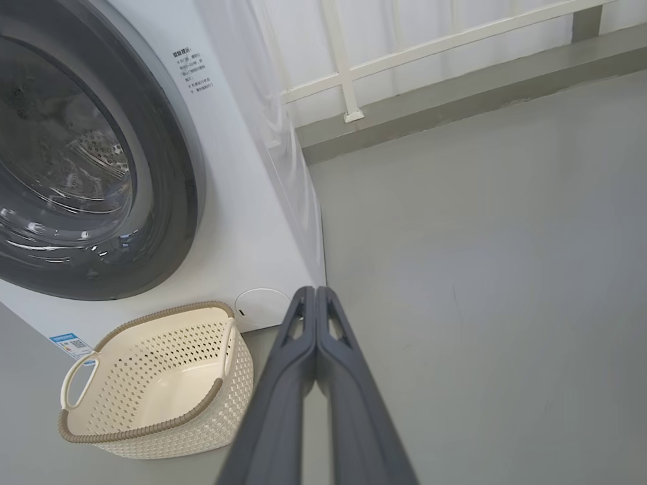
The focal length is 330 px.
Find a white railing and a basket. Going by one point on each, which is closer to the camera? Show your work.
White railing: at (348, 73), depth ≈ 105.6 cm
Basket: at (160, 406), depth ≈ 59.5 cm
Depths: 59.5 < 105.6
Closer to the camera: basket
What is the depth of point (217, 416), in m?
0.43
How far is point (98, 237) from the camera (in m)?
0.49
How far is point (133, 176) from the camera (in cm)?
40.8
